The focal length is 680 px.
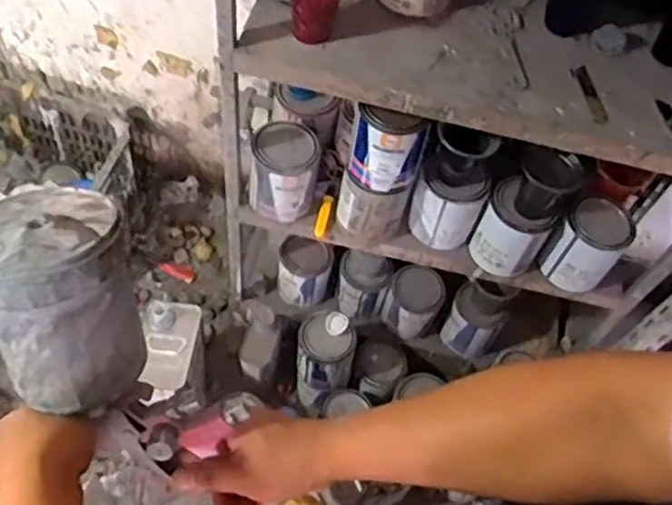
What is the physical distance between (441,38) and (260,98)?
46.1 cm

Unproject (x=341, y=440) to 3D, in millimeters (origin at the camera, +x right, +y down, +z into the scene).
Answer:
(4, 138, 498)

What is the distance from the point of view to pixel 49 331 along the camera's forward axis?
39.8cm

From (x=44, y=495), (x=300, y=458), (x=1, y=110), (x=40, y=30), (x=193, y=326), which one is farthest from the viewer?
(x=1, y=110)

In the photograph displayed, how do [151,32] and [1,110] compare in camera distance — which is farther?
[1,110]

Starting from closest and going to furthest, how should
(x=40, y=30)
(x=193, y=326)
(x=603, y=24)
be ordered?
(x=603, y=24) → (x=193, y=326) → (x=40, y=30)

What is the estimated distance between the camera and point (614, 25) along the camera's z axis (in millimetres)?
952

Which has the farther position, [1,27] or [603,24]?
[1,27]

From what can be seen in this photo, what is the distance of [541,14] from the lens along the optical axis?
966 mm

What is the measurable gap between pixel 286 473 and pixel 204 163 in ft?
4.22

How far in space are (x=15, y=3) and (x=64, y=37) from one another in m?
0.11

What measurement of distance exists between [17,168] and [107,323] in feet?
4.73

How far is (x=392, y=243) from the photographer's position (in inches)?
45.16

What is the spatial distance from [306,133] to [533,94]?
373 millimetres

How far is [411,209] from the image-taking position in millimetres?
1144

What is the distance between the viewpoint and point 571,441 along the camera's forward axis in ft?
1.38

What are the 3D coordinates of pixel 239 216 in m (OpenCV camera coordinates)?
(-0.168, -0.062, 1.180)

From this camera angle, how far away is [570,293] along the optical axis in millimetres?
1160

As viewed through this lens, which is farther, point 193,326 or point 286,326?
point 286,326

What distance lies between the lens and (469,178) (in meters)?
1.07

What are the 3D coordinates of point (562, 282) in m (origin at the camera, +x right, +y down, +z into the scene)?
(0.380, 0.049, 1.140)

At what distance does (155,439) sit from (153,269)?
1.16 meters

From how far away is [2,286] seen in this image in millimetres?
370
